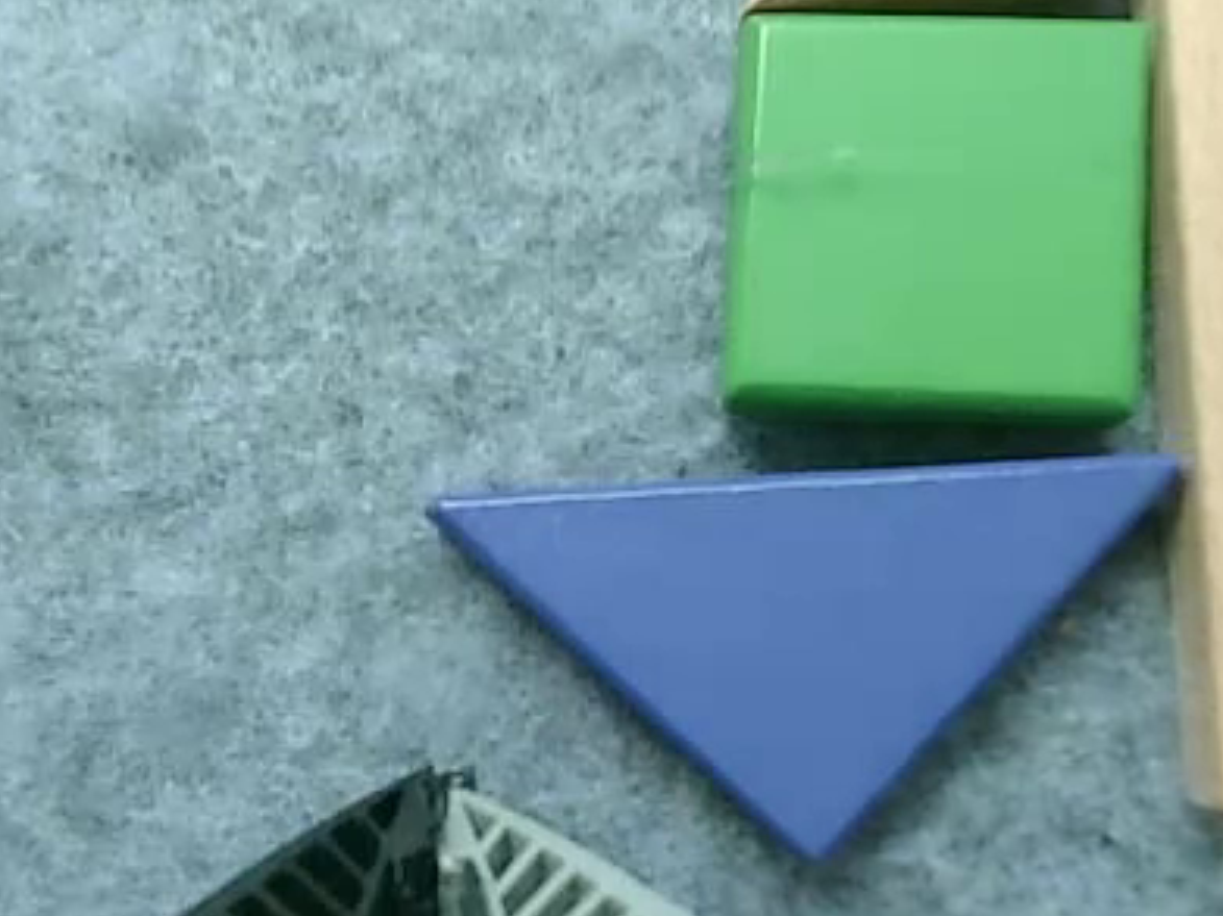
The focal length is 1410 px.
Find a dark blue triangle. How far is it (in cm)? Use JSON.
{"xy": [796, 623], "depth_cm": 11.6}
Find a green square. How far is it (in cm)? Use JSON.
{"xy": [939, 170], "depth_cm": 11.8}
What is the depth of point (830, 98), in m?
0.119
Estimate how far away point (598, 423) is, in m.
0.129
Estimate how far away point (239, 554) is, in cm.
13.0
